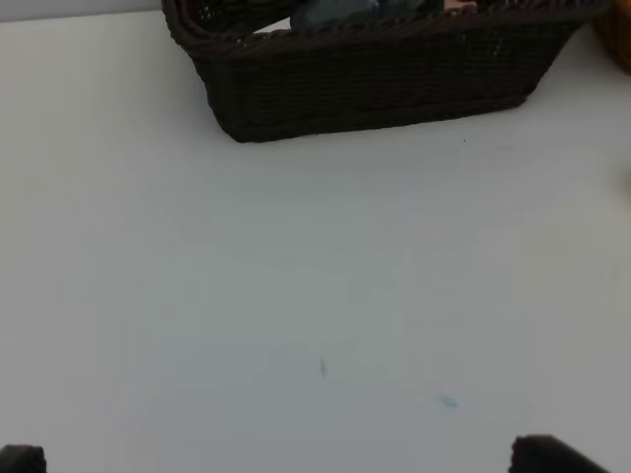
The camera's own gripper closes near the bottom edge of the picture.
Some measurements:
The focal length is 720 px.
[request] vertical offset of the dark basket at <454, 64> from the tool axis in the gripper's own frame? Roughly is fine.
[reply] 1 inch up
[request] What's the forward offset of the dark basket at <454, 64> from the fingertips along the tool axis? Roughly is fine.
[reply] 14 inches
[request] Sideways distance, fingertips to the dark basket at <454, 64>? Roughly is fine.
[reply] 5 inches to the right
